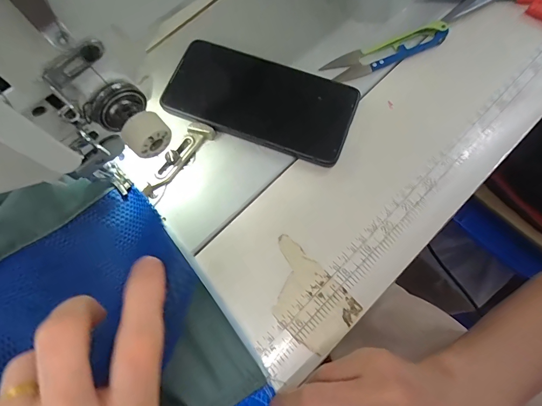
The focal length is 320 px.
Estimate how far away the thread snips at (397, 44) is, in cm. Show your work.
Edge pixels: (320, 70), (448, 25)
True size ≈ 12.3 cm
Size in the image = sqrt((448 - 320)^2 + (70 - 25)^2) = 136 px
Depth = focal length * true size / size in the image = 320 * 12.3 / 136 = 28.9 cm
